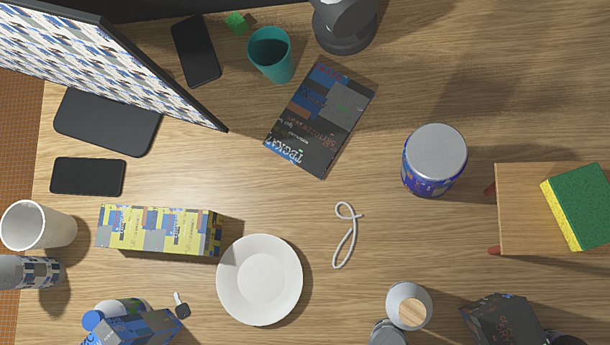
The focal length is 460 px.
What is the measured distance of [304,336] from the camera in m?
0.743

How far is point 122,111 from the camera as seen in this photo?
88.1 cm

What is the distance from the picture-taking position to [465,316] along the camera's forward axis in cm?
65.6

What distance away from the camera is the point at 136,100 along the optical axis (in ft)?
2.431

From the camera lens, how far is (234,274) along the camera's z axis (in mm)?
778

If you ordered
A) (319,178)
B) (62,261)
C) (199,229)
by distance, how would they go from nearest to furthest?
(199,229) → (319,178) → (62,261)

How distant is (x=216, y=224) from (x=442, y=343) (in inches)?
16.10

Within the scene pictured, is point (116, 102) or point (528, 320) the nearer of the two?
point (528, 320)

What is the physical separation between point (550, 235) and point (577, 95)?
0.309 meters

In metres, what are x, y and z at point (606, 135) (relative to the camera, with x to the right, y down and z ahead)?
(0.477, -0.059, 0.725)

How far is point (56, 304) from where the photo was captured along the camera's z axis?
83.2 centimetres

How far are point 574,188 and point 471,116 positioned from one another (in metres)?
0.265

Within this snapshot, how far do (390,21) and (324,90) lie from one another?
17.8cm

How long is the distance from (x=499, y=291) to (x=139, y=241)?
0.580 meters

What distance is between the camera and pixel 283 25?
0.869 meters

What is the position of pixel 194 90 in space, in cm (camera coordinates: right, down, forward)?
(-21.1, -15.7, 87.4)

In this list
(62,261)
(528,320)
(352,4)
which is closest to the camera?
(528,320)

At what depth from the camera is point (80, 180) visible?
2.847ft

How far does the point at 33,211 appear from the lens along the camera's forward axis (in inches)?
32.07

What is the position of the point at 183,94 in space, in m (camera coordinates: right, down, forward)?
(-0.158, -0.101, 0.593)

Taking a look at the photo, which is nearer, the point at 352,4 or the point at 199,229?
the point at 352,4

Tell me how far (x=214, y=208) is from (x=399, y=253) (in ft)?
1.087

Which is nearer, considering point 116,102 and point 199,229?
point 199,229
